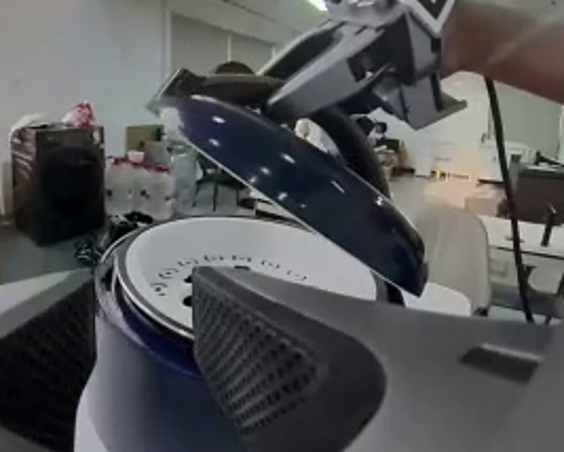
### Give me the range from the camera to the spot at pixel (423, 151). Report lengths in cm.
Depth: 695.4 cm.

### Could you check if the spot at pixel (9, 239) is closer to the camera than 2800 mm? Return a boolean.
true

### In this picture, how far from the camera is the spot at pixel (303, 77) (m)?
Somewhere near 0.208 m.

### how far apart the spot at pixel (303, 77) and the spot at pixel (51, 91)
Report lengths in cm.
322.2 cm or so.

